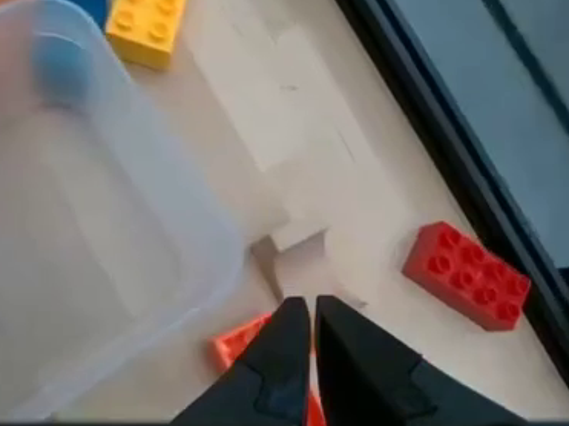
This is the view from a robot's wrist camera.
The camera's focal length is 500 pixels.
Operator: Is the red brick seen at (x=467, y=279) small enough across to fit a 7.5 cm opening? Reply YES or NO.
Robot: YES.
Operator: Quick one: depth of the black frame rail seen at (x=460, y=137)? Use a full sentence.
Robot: Looking through the camera, the black frame rail seen at (x=460, y=137) is about 28.5 cm away.
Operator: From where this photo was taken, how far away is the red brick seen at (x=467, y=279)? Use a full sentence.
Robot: Looking through the camera, the red brick seen at (x=467, y=279) is about 26.4 cm away.
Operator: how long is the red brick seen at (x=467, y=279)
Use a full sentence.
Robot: Lengthwise, the red brick seen at (x=467, y=279) comes in at around 6.9 cm.
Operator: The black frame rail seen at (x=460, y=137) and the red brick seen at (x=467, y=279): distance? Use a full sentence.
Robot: The black frame rail seen at (x=460, y=137) and the red brick seen at (x=467, y=279) sit about 8.3 cm from each other.
